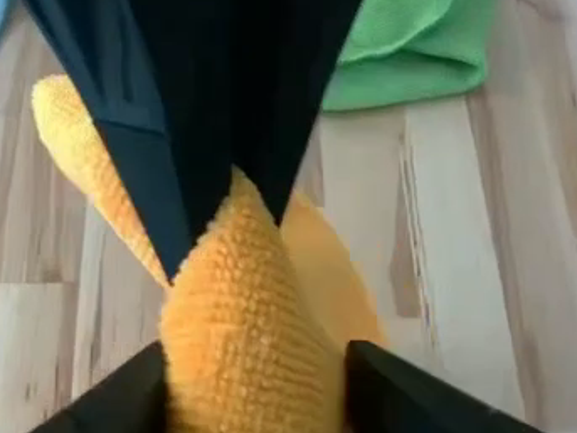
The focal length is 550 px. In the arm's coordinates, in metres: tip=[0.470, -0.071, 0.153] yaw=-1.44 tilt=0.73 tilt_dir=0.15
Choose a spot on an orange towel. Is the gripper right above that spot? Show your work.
Orange towel: pixel (249, 369)
Where the gripper would land: (269, 367)
Gap right in the image ≈ -0.005 m
Gap up in the image ≈ -0.004 m
Image right, in the arm's axes = (cos(yaw), sin(yaw)) = (cos(-1.44), sin(-1.44)) = (0.130, -0.991)
Image up, in the arm's axes = (-sin(yaw), cos(yaw)) = (0.991, 0.130)
Move = gap right × image right + gap up × image up = -0.005 × (0.130, -0.991) + (-0.004) × (0.991, 0.130) = (-0.005, 0.004) m
Target = tip + move = (0.470, -0.071) + (-0.005, 0.004) = (0.465, -0.067) m
Length of the move = √((-0.005)² + 0.004²) = 0.006 m
Lined up (within 0.02 m)? 0.006 < 0.02, so yes
